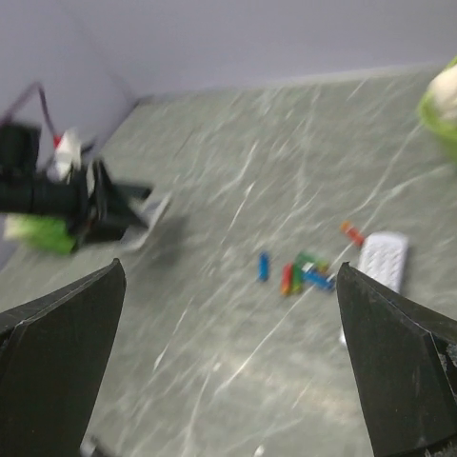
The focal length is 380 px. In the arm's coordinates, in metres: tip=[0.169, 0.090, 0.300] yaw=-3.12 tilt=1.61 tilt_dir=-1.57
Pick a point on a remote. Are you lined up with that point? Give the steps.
Remote: pixel (383, 256)
Where the gripper would land, going straight down: (362, 440)
Gap right in the picture ≈ 0.065 m
Gap up in the picture ≈ 0.180 m
Picture right, in the arm's axes = (cos(yaw), sin(yaw)) = (cos(-3.12), sin(-3.12)) = (-1.000, -0.022)
Picture up, in the arm's axes = (-sin(yaw), cos(yaw)) = (0.022, -1.000)
Move = gap right × picture right + gap up × picture up = 0.065 × (-1.000, -0.022) + 0.180 × (0.022, -1.000) = (-0.061, -0.181) m
Goal = tip + move = (0.169, 0.090) + (-0.061, -0.181) = (0.108, -0.091) m
Distance to move = √((-0.061)² + (-0.181)²) = 0.191 m
Lined up (within 0.02 m)? 0.191 ≥ 0.02, so no
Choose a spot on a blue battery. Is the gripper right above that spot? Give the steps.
Blue battery: pixel (265, 257)
Where the gripper would land, going straight down: (362, 440)
Gap right in the picture ≈ -0.083 m
Gap up in the picture ≈ 0.231 m
Picture right, in the arm's axes = (cos(yaw), sin(yaw)) = (cos(-3.12), sin(-3.12)) = (-1.000, -0.022)
Picture up, in the arm's axes = (-sin(yaw), cos(yaw)) = (0.022, -1.000)
Move = gap right × picture right + gap up × picture up = -0.083 × (-1.000, -0.022) + 0.231 × (0.022, -1.000) = (0.088, -0.229) m
Goal = tip + move = (0.169, 0.090) + (0.088, -0.229) = (0.257, -0.139) m
Distance to move = √(0.088² + (-0.229)²) = 0.245 m
Lined up (within 0.02 m)? 0.245 ≥ 0.02, so no
